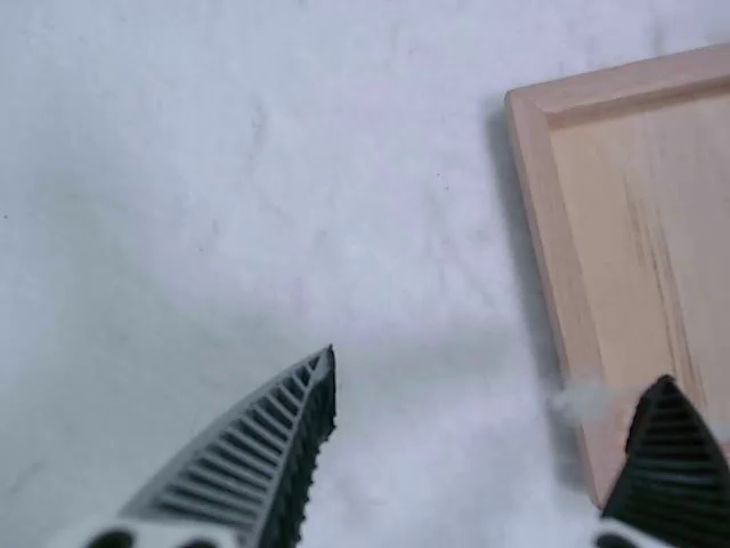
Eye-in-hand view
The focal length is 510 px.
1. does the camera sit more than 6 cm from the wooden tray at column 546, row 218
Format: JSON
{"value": true}
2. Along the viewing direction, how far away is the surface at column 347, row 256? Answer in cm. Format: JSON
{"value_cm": 15.4}
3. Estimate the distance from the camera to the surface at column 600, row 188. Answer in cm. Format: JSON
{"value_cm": 14.5}
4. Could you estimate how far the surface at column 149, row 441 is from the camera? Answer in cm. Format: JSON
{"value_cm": 15.7}
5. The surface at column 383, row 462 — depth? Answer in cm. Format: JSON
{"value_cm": 14.8}
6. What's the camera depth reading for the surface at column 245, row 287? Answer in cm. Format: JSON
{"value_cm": 15.7}
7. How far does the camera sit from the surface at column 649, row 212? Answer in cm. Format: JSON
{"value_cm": 14.3}
